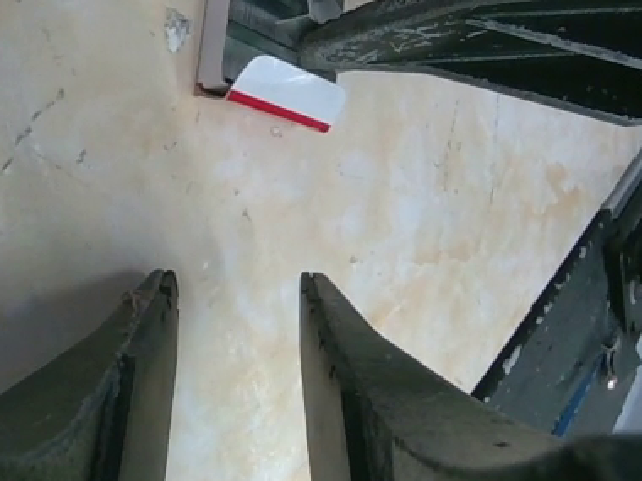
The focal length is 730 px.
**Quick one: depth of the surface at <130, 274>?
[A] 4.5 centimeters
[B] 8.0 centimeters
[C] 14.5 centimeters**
C

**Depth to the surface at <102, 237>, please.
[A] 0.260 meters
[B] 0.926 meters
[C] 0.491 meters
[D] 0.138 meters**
D

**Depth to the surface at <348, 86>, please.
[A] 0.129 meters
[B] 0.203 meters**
B

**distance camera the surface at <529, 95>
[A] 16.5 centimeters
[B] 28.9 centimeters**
A

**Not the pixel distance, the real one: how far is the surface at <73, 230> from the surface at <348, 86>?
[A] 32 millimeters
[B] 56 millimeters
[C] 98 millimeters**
C

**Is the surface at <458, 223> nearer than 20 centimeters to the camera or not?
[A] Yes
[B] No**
B

